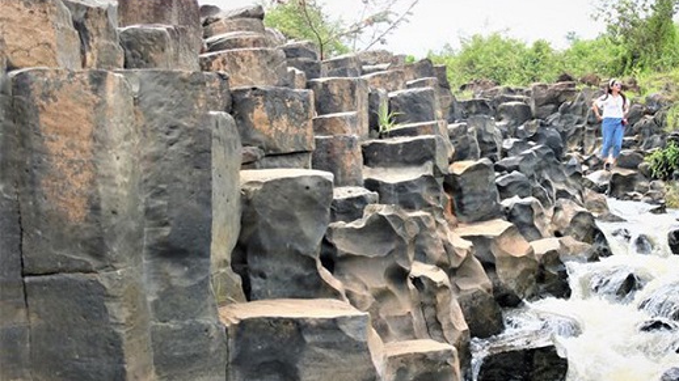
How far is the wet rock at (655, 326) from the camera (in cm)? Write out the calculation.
Opposite edges: (639, 327), (675, 325)
Actual span ≈ 36.7 cm
Span in pixels = √((675 − 639)² + (327 − 325)²) = 36 px
Focal length ≈ 820 px
Depth = focal length × actual span ÷ span in pixels = 820 × 36.7 ÷ 36 = 835.9 cm
